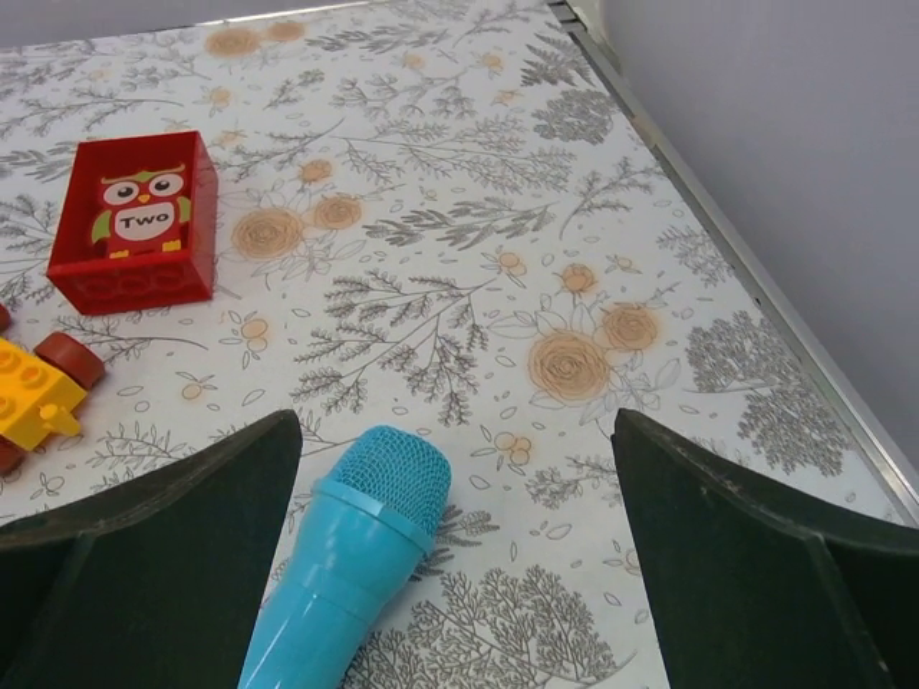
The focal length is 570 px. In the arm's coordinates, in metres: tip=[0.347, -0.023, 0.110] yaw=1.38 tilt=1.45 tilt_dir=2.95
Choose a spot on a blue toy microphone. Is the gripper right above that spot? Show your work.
Blue toy microphone: at (375, 513)
Where the gripper would land: (452, 532)
Gap right in the picture: about -0.025 m
Gap up in the picture: about -0.008 m (measured parallel to the ground, though from here the point appears above the landing spot)
Picture right, in the arm's axes = (cos(yaw), sin(yaw)) = (cos(1.38), sin(1.38)) = (0.190, 0.982)
Picture up, in the arm's axes = (-sin(yaw), cos(yaw)) = (-0.982, 0.190)
Move = gap right * picture right + gap up * picture up = -0.025 * (0.190, 0.982) + (-0.008) * (-0.982, 0.190) = (0.003, -0.026) m
New position = tip + move = (0.347, -0.023) + (0.003, -0.026) = (0.350, -0.049) m
Length of the move = sqrt(0.003^2 + (-0.026)^2) = 0.026 m
Lined up (within 0.02 m)? 0.026 >= 0.02, so no
